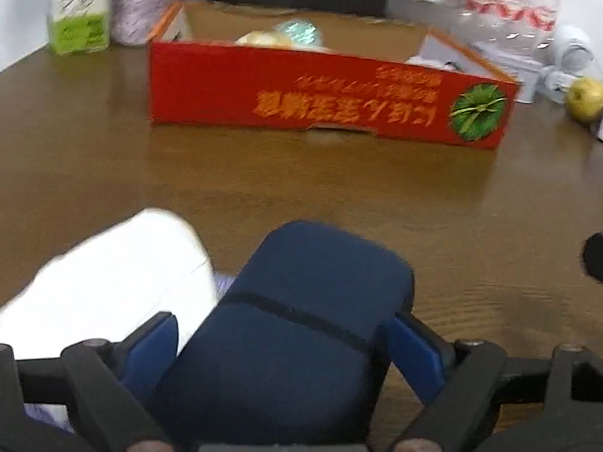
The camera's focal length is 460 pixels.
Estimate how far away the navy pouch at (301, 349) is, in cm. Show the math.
Physical size ≈ 5.9 cm
Edge pixels: (208, 317), (384, 378)
Apparent size = √((384 − 208)² + (378 − 317)²) = 186 px
Depth = focal length × physical size ÷ apparent size = 460 × 5.9 ÷ 186 = 14.6 cm
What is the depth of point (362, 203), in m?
0.300
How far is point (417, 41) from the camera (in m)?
0.573
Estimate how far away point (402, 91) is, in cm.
37.1
